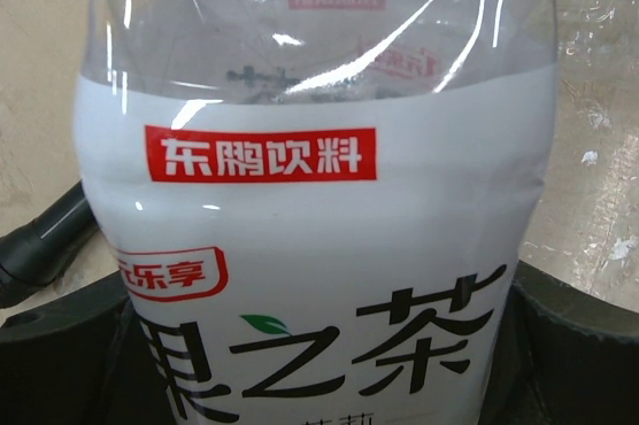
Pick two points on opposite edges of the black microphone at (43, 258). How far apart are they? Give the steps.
Physical size ≈ 4.5 cm
Endpoints: (21, 226), (57, 277)
Size in pixels = √((57 - 21)² + (277 - 226)²) = 62 px
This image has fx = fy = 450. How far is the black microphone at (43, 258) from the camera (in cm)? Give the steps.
Depth = focal length · physical size / size in pixels = 450 · 4.5 / 62 = 32.7 cm
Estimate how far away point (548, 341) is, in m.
0.068
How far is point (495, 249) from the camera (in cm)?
6.4
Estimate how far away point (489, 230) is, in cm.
6.0
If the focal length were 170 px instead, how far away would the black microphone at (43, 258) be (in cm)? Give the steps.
Depth = focal length · physical size / size in pixels = 170 · 4.5 / 62 = 12.3 cm
